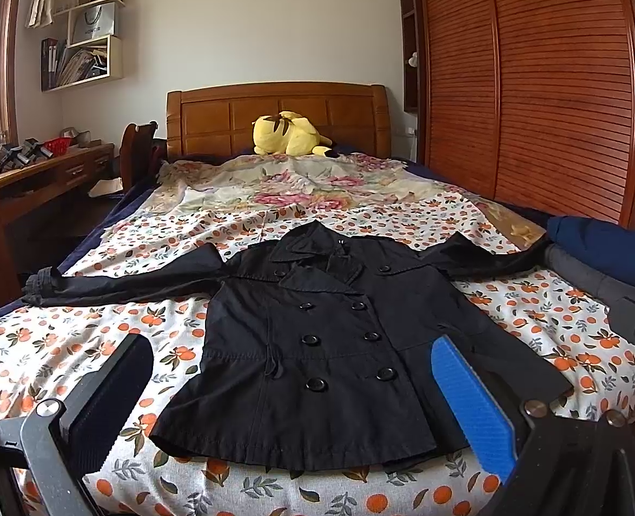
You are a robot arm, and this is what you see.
1. Is the surface at column 426, row 105 further back in the scene than the black double-breasted coat at column 316, row 342? Return JSON.
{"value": true}
2. How far is the surface at column 513, row 9 from me, looking through this camera? Use inches. Return JSON.
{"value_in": 32}
3. The surface at column 347, row 27 and the bed at column 46, row 358: distance? Use inches. Return JSON.
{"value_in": 88}
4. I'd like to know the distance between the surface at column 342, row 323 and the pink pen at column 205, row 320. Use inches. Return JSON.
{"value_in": null}
5. In this picture, how far from the camera is the yellow plush? Use inches. Return JSON.
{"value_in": 70}
